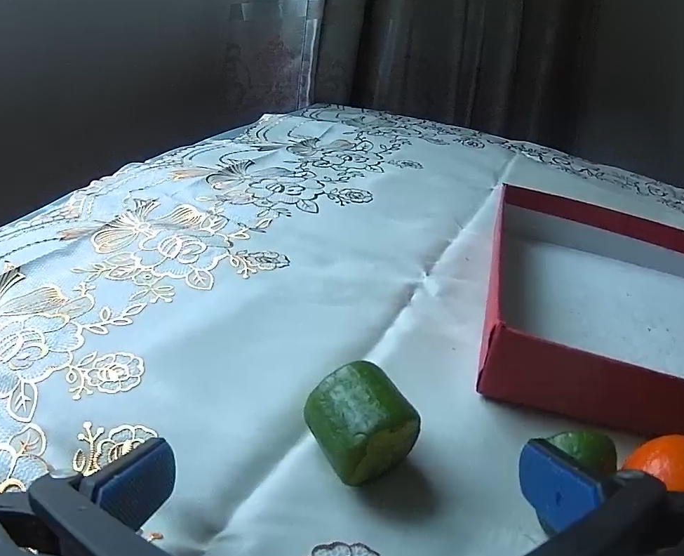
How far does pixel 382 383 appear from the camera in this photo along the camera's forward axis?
0.172 meters

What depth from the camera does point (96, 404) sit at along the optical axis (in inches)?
7.19

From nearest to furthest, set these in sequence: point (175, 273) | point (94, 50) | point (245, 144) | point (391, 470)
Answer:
point (391, 470)
point (175, 273)
point (245, 144)
point (94, 50)

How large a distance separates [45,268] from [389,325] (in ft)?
0.645

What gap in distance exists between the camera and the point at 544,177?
48.7 centimetres

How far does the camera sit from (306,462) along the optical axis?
0.171 meters

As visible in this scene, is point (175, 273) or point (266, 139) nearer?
point (175, 273)

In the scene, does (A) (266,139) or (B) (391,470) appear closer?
(B) (391,470)

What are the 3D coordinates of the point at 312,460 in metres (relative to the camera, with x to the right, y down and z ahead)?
(-0.010, 0.062, 0.172)

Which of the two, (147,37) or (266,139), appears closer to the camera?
(266,139)

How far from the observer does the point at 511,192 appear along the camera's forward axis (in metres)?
0.341

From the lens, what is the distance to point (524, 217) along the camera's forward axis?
1.124ft

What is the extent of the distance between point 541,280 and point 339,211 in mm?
145

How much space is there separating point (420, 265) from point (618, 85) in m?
1.151

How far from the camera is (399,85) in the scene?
2.532 ft

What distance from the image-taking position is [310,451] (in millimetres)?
176

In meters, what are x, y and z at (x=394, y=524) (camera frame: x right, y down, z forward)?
(0.016, 0.077, 0.150)

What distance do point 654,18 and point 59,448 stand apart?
1.388 m

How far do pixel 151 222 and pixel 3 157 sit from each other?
511 millimetres

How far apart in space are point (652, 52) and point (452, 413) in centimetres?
125.4

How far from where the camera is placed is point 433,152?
1.670 feet

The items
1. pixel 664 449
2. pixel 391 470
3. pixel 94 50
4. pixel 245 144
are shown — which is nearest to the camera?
pixel 664 449

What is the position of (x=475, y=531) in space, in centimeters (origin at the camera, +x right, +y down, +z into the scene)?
(4.2, 8.0, 14.8)
